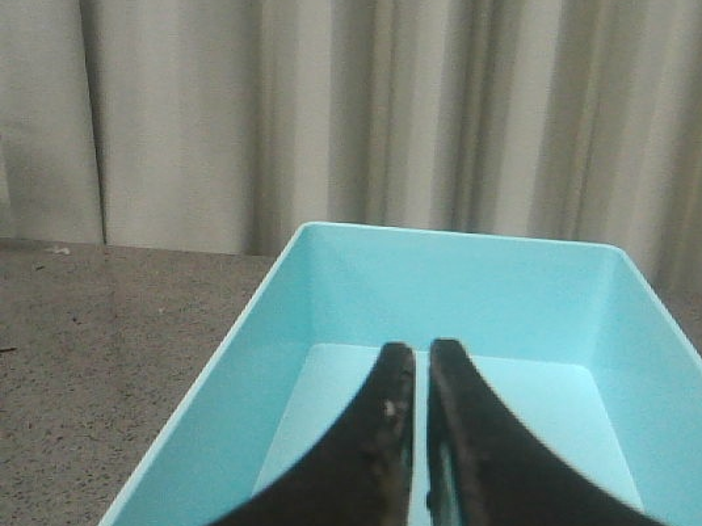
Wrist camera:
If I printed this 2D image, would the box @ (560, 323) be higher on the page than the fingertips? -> Yes.
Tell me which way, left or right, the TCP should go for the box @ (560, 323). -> For alignment with the box, the direction of travel is right.
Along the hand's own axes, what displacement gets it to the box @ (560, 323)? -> The hand-frame displacement from the fingertips to the box @ (560, 323) is 0.113 m right, 0.166 m down and 0.343 m forward.
